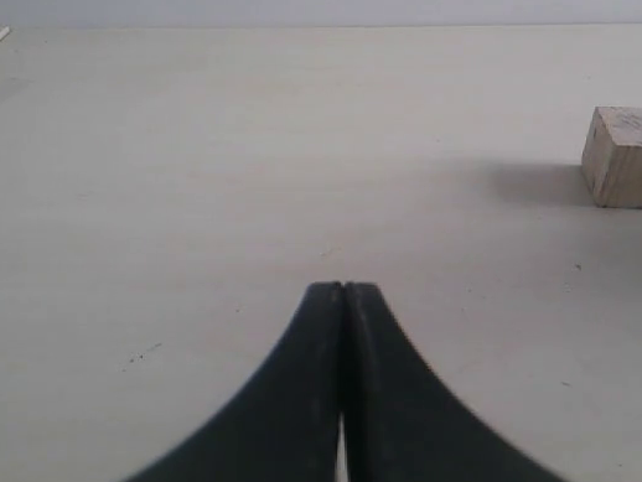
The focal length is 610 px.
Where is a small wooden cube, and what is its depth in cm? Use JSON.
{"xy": [637, 155], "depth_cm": 38.6}
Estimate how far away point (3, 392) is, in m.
0.304
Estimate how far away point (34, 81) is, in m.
0.571
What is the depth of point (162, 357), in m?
0.319
